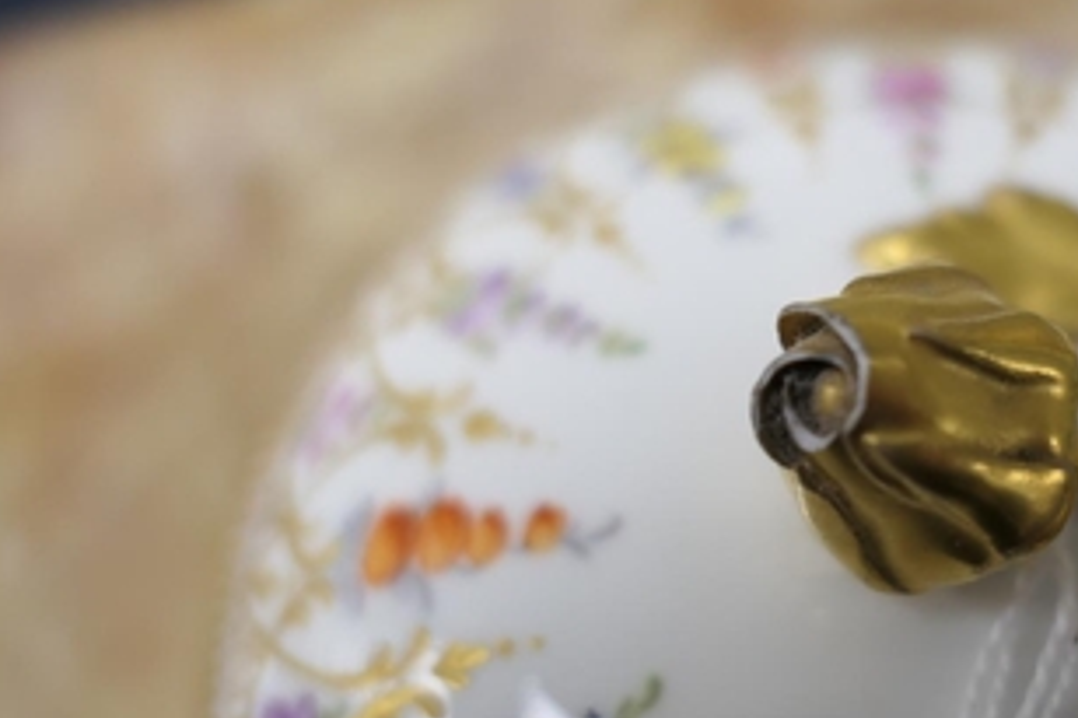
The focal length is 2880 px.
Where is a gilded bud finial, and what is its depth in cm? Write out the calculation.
Position in the image: (925, 425)
Edges: (782, 313), (1055, 534)
Apparent size = sqrt((1055 - 782)^2 + (534 - 313)^2) = 351 px
Physical size: about 2.2 cm
Depth = focal length * physical size / apparent size = 2880 * 2.2 / 351 = 18.1 cm
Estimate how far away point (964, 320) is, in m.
0.183
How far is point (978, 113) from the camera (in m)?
0.230
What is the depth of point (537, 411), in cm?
20.9
